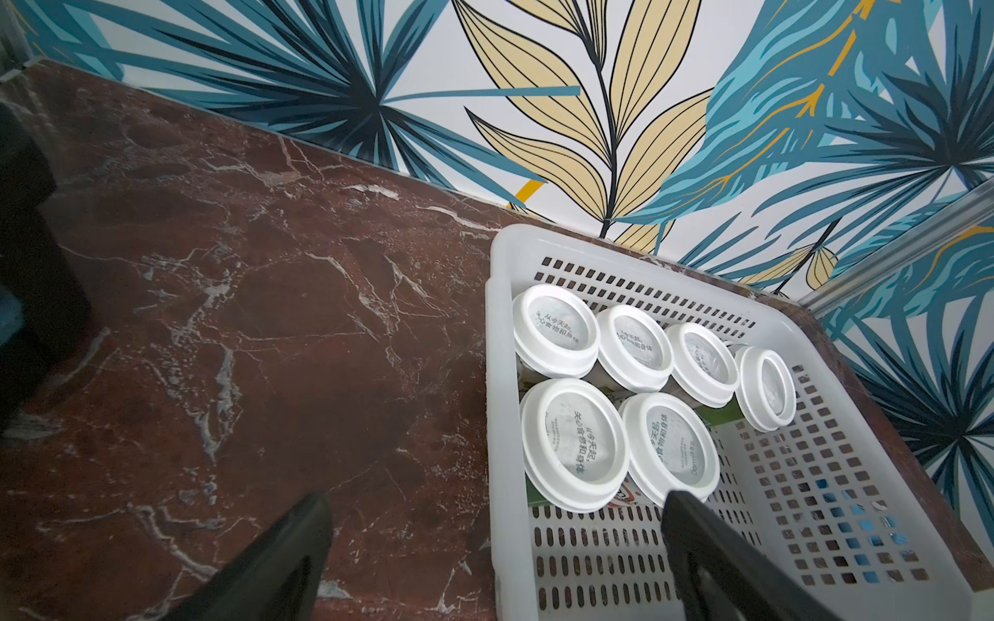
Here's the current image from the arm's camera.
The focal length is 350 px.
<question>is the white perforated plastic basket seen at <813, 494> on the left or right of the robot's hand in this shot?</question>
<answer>right</answer>
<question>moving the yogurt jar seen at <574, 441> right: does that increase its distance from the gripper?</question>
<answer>Yes</answer>
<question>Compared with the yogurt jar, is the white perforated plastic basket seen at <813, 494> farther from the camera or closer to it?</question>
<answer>farther</answer>
